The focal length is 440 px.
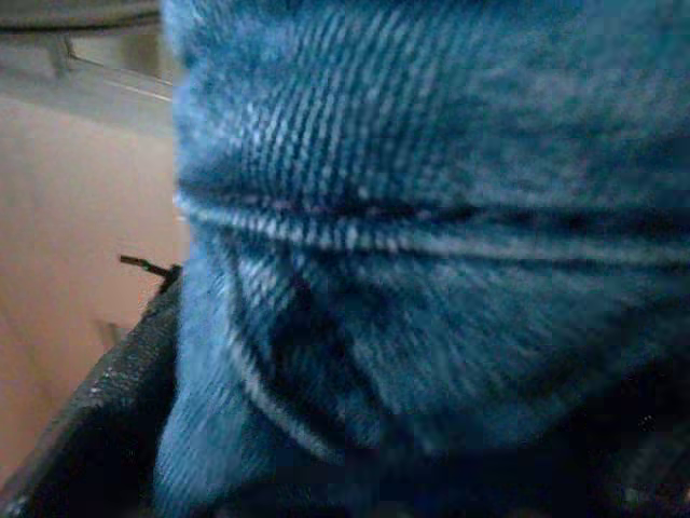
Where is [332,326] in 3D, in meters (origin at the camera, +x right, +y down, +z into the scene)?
(-0.002, 0.009, 0.056)

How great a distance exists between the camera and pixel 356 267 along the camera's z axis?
0.178 feet

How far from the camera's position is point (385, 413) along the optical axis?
5.6cm

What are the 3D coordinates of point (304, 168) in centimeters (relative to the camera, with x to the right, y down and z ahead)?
(-0.5, -1.1, 5.3)

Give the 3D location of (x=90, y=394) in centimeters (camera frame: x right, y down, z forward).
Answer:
(-3.5, 1.8, 5.9)

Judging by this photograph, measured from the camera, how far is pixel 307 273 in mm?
54

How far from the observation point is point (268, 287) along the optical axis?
0.06 meters

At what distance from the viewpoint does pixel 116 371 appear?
0.199 feet

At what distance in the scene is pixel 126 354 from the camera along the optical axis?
2.52 inches

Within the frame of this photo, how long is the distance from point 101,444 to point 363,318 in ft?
0.12

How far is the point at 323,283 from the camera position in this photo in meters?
0.05

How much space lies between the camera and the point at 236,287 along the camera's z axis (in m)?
0.06

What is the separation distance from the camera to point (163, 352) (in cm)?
6.2

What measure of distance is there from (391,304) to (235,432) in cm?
2.5

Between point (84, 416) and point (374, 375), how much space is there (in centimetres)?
3.6

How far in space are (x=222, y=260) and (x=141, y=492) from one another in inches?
1.18

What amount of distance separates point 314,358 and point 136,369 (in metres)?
0.03
